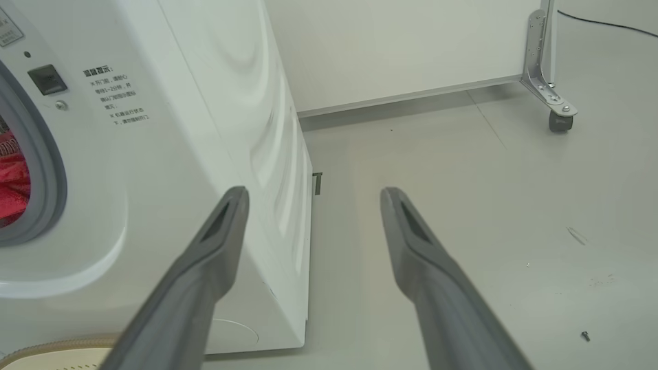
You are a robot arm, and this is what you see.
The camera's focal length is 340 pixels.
Straight-line distance, the spot at pixel (123, 273) to the spot at pixel (89, 265)? Give it in centimeters.
5.3 cm.

I'd like to know how much farther the spot at pixel (538, 343) is than the spot at pixel (89, 265) from where the camera is. Give it in centimeters.
10.6 cm.

Nearer to camera: the spot at pixel (73, 199), or the spot at pixel (418, 41)?
The spot at pixel (73, 199).

Depth to the spot at pixel (503, 304), please. Give it in centimeters.
51.7 cm.

